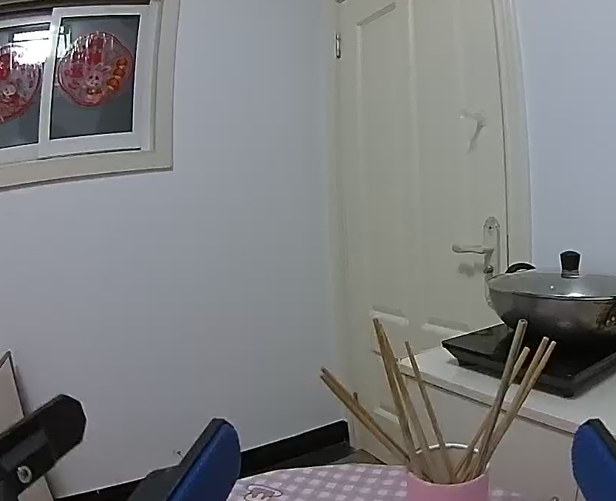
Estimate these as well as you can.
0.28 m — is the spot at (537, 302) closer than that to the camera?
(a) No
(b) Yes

a

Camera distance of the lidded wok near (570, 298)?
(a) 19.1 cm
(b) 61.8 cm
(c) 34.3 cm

b

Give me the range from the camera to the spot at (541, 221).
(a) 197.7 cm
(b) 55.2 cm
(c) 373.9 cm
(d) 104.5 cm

d

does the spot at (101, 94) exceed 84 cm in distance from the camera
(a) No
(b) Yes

b

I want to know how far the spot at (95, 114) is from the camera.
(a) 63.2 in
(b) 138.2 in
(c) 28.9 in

a

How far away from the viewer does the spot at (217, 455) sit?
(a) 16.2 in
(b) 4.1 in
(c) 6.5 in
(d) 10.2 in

b

